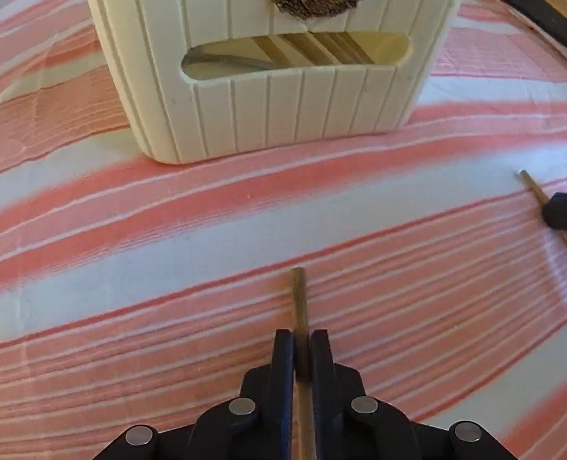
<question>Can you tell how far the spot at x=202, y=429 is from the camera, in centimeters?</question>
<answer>6.6 cm</answer>
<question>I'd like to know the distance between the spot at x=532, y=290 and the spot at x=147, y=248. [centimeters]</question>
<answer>19.3 cm</answer>
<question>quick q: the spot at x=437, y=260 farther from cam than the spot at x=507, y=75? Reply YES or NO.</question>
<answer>NO</answer>
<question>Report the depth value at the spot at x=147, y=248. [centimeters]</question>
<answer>13.8 cm</answer>
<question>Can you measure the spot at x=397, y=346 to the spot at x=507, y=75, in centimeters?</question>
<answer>26.9 cm</answer>
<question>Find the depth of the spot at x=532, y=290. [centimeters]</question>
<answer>13.9 cm</answer>
